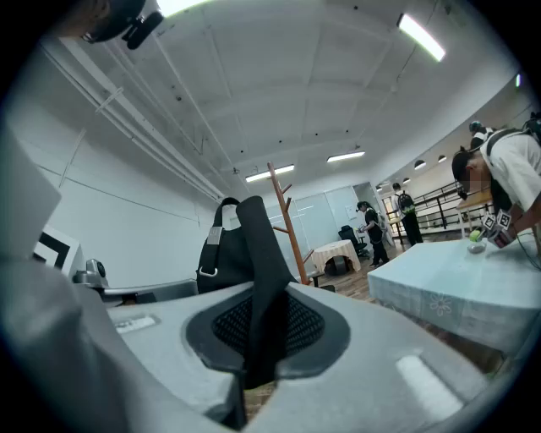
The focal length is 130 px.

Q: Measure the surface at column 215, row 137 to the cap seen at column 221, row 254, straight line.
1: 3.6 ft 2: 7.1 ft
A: 2
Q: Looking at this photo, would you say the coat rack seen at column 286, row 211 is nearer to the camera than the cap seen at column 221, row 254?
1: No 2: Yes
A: 1
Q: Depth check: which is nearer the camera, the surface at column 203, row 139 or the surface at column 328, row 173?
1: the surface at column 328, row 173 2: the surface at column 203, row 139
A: 2
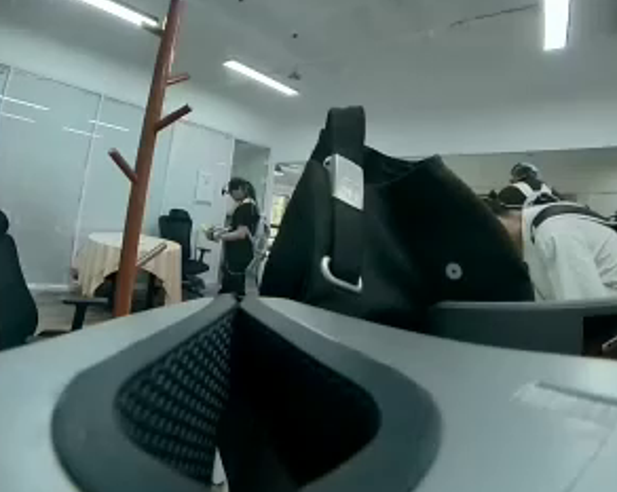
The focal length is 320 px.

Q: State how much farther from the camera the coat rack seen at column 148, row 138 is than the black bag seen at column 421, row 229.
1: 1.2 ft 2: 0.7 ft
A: 1
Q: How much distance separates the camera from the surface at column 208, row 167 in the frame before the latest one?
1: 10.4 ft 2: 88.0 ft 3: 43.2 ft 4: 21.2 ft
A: 1
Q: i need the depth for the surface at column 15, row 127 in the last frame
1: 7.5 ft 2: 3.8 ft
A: 1
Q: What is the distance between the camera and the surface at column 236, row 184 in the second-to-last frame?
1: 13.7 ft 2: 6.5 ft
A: 1
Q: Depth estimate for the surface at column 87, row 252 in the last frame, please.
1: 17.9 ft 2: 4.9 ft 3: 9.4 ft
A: 3
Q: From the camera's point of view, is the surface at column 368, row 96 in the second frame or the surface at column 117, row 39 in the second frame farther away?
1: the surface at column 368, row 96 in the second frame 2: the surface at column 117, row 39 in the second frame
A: 1
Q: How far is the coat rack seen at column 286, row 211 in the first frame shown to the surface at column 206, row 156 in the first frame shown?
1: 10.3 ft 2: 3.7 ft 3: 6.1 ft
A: 1
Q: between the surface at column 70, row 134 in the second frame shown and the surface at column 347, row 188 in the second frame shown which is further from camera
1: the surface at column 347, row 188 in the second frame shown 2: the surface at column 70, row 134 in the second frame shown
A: 2
